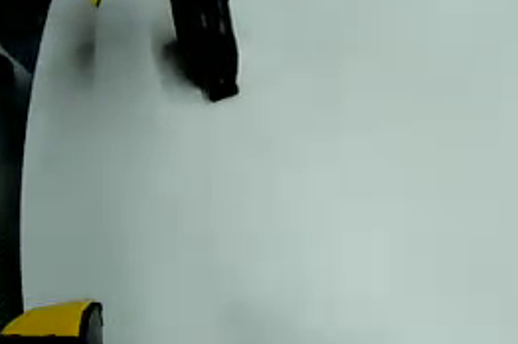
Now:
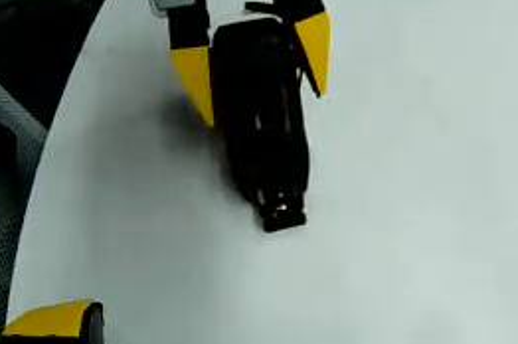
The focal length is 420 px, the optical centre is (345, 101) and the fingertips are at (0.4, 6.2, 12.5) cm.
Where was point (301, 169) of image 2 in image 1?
[232, 61]
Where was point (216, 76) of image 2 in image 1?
out of view
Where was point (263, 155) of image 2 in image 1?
[205, 52]
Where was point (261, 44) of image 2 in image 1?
out of view
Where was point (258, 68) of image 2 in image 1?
out of view
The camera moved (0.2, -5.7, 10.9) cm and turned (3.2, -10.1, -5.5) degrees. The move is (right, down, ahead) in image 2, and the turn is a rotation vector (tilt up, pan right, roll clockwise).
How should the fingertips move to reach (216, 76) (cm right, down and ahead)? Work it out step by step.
Same point in image 1: out of view, so can't triangulate
Depth ≈ 21.6 cm
Right of the camera ≈ -6.9 cm
Down from the camera ≈ -1.3 cm
Offset = (right, down, depth) − fingertips = (-6.9, -1.3, 21.6) − (0.4, 6.2, 12.5) = (-7.3, -7.5, 9.1) cm
Would the fingertips close on that exact spot? no
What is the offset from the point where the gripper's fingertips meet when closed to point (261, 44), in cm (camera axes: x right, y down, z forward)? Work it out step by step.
Same point in image 1: out of view, so can't triangulate
Depth ≈ 20.5 cm
Right of the camera = (x − centre x) × depth / focal length = (261 − 345) × 20.5 / 420 = -4.1 cm
Down from the camera = (y − centre y) × depth / focal length = (44 − 101) × 20.5 / 420 = -2.8 cm
Offset = (right, down, depth) − fingertips = (-4.1, -2.8, 20.5) − (0.4, 6.2, 12.5) = (-4.5, -9.0, 8.0) cm
Would the fingertips close on that exact spot? no
